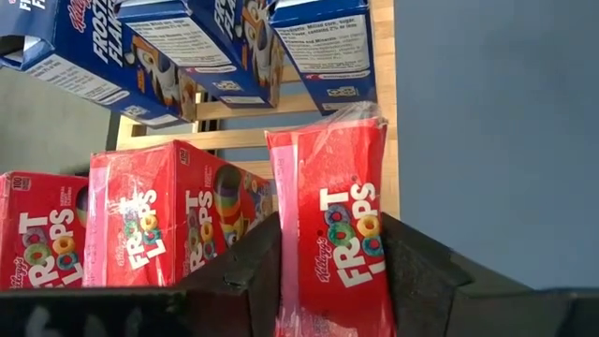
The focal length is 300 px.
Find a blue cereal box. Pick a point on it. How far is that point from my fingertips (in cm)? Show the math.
Where the fingertips would meet: pixel (330, 224), depth ≈ 11.0 cm
Blue cereal box: pixel (321, 27), depth ≈ 12.6 cm
Forward = object depth - fingertip depth = 12.6 - 11.0 = 1.6 cm
Right of the fingertips ≈ -0.2 cm
Down from the fingertips ≈ -7.9 cm
Total distance = √(forward² + right² + down²) = √(1.6² + (-0.2)² + (-7.9)²) = 8.1 cm
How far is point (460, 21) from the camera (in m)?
0.384
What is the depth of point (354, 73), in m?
0.162
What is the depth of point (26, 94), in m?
1.852
